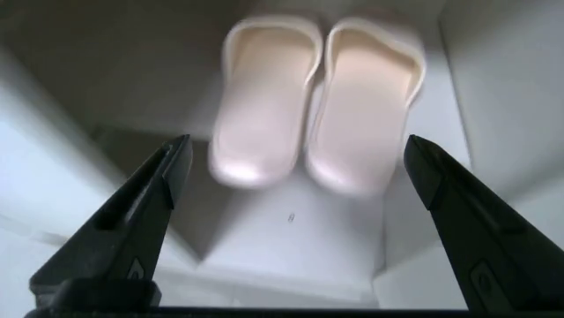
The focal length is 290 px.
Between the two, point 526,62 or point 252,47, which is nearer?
point 526,62

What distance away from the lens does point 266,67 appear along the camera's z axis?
0.874ft

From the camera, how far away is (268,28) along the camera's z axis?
0.27 metres

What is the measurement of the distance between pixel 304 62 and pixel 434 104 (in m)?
0.13

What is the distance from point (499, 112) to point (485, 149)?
0.03 meters

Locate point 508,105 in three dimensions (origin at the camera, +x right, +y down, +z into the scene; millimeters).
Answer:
(167, -39, 209)

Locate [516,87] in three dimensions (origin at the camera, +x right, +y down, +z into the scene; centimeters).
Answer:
(16.8, -5.0, 20.3)

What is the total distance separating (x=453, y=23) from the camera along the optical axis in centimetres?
30.3

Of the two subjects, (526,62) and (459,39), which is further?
(459,39)

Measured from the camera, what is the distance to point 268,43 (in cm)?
27.7

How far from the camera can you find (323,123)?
0.23 m

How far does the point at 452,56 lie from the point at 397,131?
5.29 inches

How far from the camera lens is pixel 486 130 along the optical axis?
23.0 cm

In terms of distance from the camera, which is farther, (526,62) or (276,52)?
(276,52)

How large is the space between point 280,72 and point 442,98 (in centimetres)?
15.9

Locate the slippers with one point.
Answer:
(359,115)

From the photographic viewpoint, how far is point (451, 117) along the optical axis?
26.6 centimetres

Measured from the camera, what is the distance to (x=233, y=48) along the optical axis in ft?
0.89
